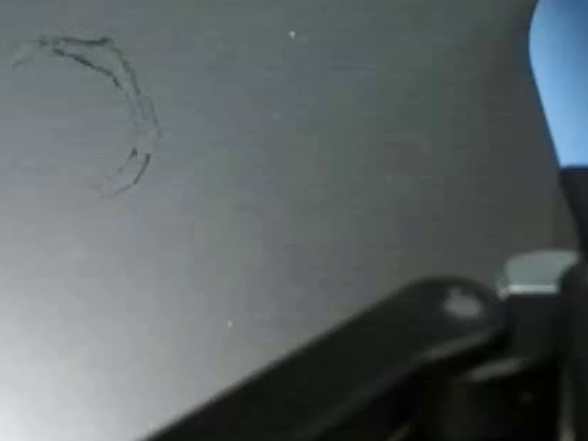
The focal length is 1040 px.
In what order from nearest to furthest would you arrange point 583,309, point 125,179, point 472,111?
point 583,309, point 472,111, point 125,179

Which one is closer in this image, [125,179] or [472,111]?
[472,111]

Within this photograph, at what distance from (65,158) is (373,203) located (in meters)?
0.10

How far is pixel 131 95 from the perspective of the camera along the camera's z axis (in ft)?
1.12

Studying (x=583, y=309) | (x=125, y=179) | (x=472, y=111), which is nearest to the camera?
(x=583, y=309)

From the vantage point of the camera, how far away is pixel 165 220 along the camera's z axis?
36.4cm

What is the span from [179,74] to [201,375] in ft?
0.39

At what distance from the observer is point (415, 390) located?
0.362ft

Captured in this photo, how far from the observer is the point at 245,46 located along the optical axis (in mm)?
329

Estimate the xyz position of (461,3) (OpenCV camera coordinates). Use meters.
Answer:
(0.051, -0.067, 0.313)

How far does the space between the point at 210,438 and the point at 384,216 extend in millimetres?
256

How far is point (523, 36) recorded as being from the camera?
0.32m

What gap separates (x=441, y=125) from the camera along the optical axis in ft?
1.10

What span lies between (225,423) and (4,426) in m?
0.33

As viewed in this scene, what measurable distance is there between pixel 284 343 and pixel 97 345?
2.65 inches

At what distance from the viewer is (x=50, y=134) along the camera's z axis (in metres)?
0.35

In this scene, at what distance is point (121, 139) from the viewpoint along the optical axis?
13.79 inches

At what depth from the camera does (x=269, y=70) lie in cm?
33.2

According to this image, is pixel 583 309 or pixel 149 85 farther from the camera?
pixel 149 85

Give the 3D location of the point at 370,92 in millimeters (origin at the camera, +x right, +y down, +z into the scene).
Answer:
(25, -41, 332)

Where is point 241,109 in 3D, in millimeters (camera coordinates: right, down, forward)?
(-17, -36, 340)

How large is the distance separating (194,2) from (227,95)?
0.106ft
